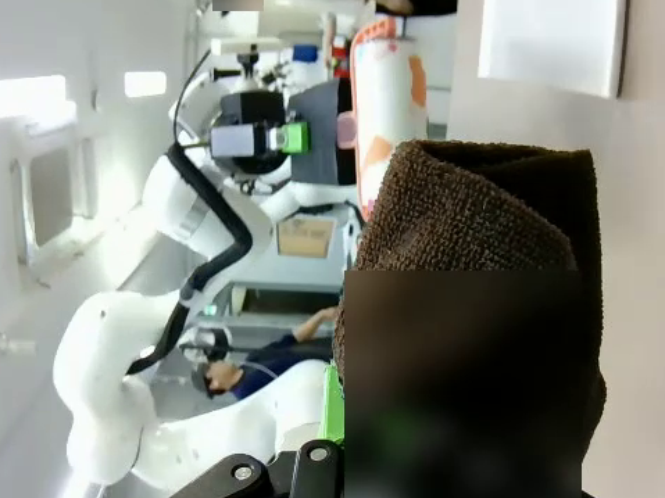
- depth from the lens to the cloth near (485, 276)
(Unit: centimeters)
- approximately 11 centimeters
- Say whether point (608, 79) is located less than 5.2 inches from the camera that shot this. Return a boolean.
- false
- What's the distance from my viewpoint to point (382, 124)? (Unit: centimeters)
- approximately 30 centimeters
